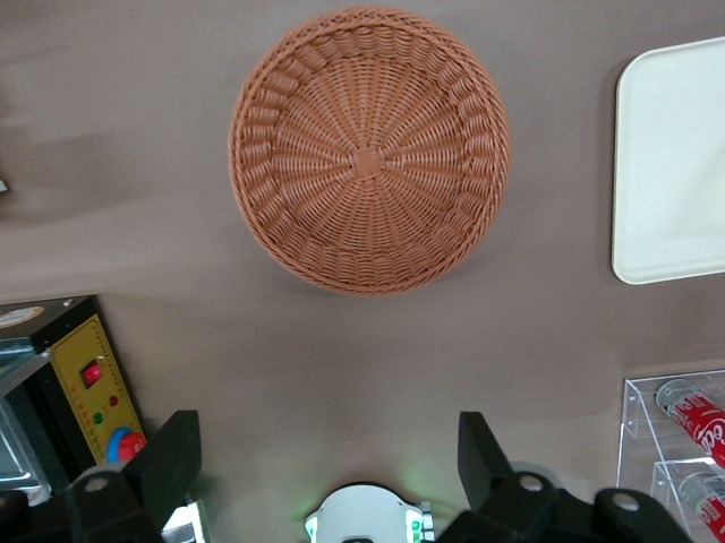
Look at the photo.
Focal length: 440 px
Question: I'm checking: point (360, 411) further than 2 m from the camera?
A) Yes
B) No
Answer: B) No

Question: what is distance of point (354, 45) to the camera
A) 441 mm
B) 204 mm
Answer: A) 441 mm

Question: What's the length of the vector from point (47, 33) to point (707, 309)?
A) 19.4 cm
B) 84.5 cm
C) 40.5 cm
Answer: B) 84.5 cm

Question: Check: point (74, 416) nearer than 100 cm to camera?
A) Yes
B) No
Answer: A) Yes

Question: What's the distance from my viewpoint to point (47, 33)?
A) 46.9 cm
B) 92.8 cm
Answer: A) 46.9 cm

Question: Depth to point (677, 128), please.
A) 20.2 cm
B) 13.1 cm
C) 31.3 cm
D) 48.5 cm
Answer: D) 48.5 cm

